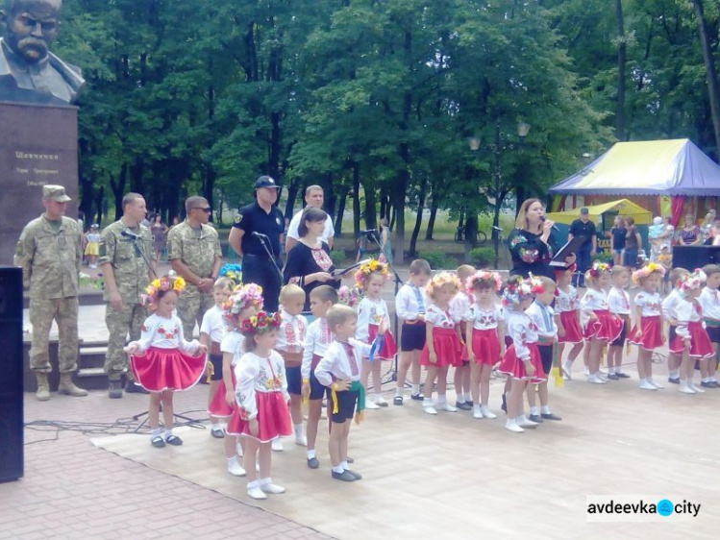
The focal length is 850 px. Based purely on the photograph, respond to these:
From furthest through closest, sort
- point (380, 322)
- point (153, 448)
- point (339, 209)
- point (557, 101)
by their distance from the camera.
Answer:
point (339, 209), point (557, 101), point (380, 322), point (153, 448)

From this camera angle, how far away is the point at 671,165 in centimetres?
2727

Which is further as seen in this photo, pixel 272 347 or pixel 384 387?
pixel 384 387

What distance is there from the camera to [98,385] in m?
9.43

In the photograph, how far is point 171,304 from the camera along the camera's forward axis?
7257 mm

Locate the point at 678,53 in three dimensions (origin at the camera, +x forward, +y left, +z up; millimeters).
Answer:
(37039, -13863, 9445)

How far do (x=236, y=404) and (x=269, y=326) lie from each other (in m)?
0.58

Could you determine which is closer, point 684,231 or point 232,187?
point 684,231

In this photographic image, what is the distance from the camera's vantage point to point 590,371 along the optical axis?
1039 centimetres

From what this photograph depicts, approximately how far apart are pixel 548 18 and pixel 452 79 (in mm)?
4351

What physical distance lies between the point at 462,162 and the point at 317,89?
5708 millimetres

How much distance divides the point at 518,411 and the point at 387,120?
75.2 ft

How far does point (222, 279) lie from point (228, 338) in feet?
4.79

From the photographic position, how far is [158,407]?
23.2 feet

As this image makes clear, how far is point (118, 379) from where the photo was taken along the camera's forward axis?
8.99 meters

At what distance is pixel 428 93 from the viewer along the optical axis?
30501mm

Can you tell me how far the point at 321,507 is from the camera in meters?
5.59

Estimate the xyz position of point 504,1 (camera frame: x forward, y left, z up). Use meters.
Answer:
(29.22, -4.96, 9.24)

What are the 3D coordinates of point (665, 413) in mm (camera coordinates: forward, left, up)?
(8642, -3108, -1461)

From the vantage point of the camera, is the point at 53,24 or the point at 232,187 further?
the point at 232,187

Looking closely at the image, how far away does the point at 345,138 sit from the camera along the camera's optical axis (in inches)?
1154

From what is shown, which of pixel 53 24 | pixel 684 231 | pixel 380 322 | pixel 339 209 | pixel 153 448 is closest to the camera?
pixel 153 448

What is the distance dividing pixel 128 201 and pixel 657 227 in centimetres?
1865
